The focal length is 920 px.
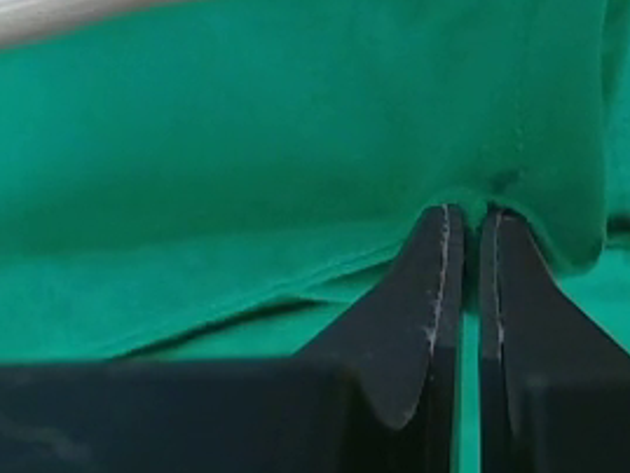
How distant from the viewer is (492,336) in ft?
0.304

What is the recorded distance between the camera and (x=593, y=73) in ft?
0.634

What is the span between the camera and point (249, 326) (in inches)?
10.46

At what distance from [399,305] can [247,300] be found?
154 millimetres

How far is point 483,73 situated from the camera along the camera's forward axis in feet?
0.697

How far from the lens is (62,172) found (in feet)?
0.883

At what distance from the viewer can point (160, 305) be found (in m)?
0.262

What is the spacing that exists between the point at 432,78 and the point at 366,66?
1.8 cm

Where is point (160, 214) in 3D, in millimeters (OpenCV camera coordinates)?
(-41, -7, 260)

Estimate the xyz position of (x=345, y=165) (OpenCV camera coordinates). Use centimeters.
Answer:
(0.8, -1.8, 23.7)

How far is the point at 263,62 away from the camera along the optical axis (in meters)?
0.238

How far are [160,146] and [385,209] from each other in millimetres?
65

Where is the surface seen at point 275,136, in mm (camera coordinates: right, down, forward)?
(-10, -26, 243)

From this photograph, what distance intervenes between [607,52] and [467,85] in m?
0.034

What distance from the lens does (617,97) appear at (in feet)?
0.680

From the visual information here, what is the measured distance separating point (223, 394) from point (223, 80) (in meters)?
0.213

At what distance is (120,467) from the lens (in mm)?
36
